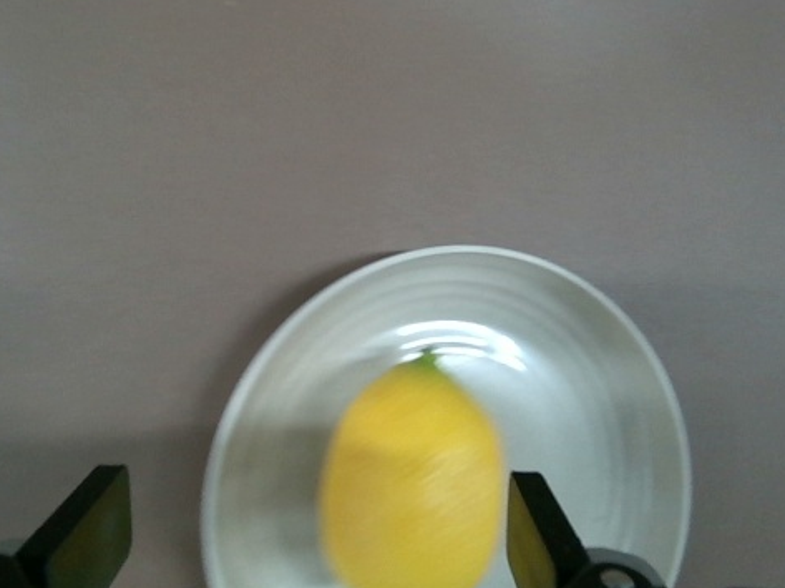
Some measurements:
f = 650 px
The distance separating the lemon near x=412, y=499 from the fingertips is 4.8 centimeters.
